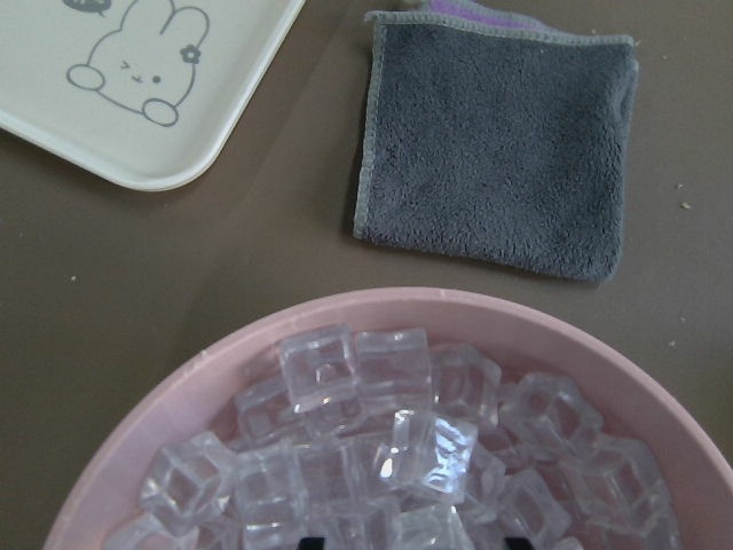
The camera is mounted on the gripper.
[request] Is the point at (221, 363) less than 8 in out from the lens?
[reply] Yes.
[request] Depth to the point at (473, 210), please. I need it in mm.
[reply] About 241 mm.
